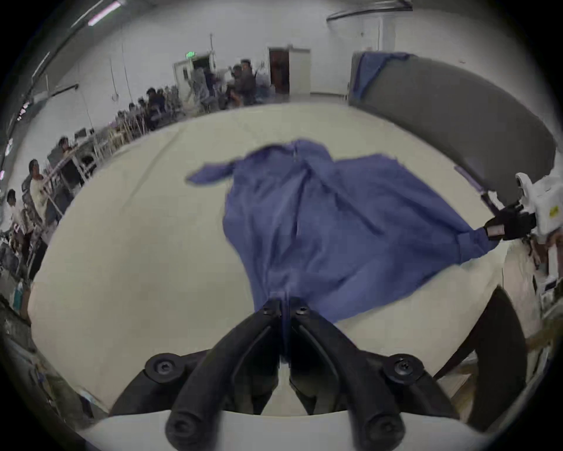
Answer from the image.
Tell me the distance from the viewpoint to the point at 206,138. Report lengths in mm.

534 millimeters

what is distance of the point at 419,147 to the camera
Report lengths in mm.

529 millimeters

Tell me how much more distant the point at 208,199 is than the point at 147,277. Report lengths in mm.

105 millimeters

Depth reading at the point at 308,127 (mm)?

565 millimeters

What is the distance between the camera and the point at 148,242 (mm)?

237 millimeters

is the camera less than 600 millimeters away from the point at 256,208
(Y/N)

Y

